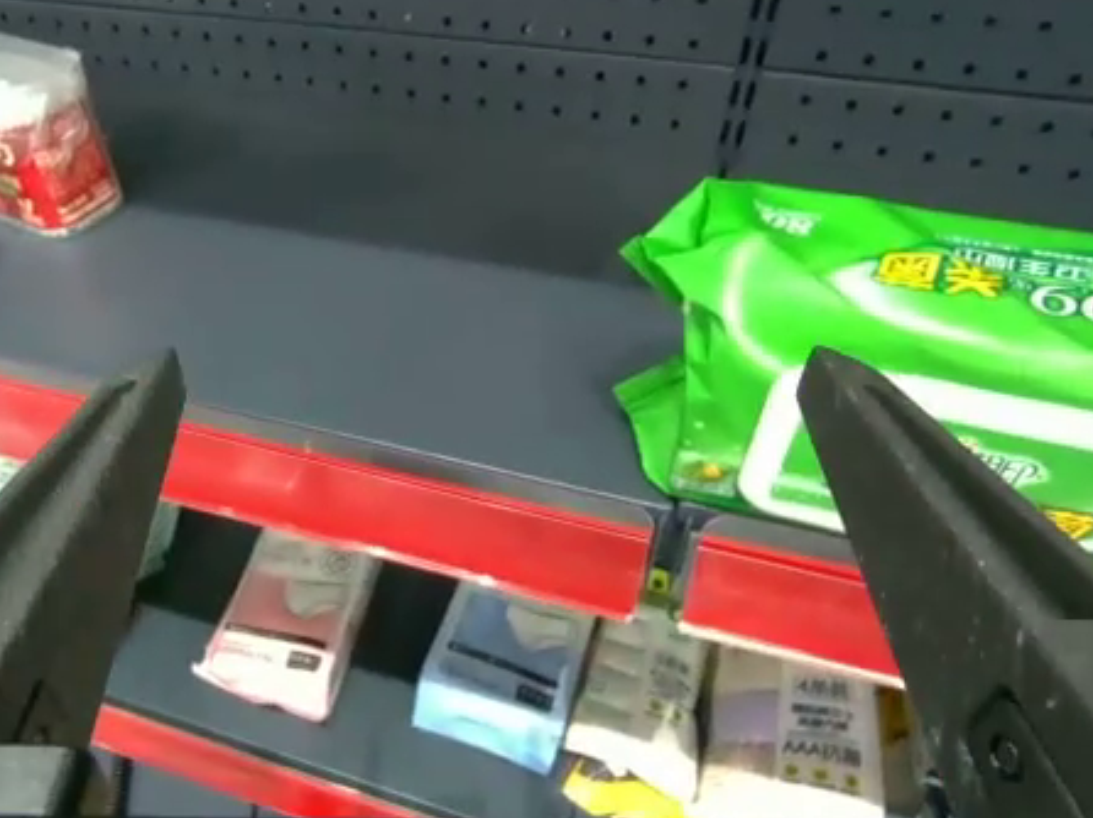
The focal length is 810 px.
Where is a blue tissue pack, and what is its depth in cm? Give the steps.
Pixel: (503, 669)
Edge pixels: (428, 657), (572, 696)
Size in the image = sqrt((572 - 428)^2 + (696 - 657)^2) = 149 px
Actual size: about 11.8 cm
Depth = focal length * actual size / size in the image = 810 * 11.8 / 149 = 64.1 cm
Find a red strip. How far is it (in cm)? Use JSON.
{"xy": [785, 601], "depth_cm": 28.2}
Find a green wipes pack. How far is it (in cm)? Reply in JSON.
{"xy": [1035, 329], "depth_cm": 21.1}
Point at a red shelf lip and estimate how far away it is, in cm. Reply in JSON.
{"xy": [557, 554], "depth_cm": 30.5}
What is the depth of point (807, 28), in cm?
43.5
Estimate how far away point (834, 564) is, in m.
0.274
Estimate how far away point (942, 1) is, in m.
0.409
